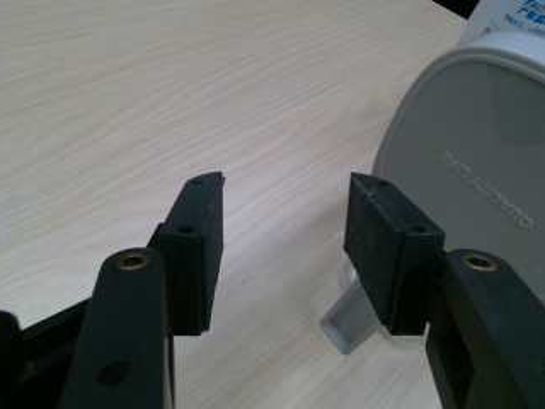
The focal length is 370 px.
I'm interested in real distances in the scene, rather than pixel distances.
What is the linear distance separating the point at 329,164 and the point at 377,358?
0.154 m

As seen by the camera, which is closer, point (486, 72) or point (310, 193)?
point (486, 72)

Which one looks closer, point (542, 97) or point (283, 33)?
point (542, 97)

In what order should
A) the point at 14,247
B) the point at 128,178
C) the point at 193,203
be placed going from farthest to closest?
1. the point at 128,178
2. the point at 14,247
3. the point at 193,203

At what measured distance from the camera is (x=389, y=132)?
0.131m

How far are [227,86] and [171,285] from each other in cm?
29.7

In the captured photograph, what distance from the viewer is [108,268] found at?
7.2cm

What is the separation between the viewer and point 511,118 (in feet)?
0.333

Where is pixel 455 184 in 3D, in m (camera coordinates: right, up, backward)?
(0.058, 0.006, -0.120)

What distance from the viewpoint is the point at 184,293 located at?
8.3cm

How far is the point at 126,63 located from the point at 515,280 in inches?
14.27

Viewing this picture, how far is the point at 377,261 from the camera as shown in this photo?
93 mm

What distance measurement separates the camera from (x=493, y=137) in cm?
10.6

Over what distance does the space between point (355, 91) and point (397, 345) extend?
0.248m

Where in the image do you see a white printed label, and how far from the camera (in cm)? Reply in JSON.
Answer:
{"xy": [540, 19], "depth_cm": 21.4}

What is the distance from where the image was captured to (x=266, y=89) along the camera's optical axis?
355 millimetres

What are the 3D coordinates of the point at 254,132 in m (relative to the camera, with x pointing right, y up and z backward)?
(-0.016, 0.062, -0.317)

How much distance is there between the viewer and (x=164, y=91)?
33.0 centimetres
